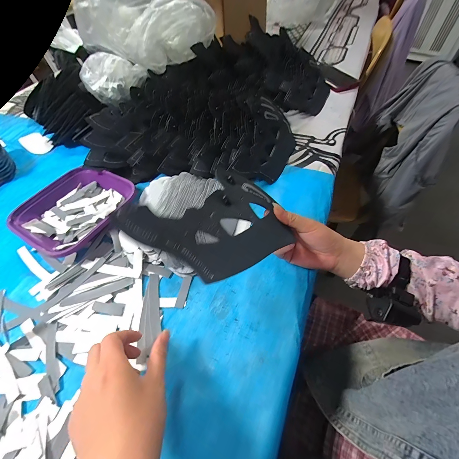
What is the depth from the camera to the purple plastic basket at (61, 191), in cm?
40.8
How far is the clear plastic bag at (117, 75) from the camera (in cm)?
53.6
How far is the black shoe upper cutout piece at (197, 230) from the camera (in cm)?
23.6
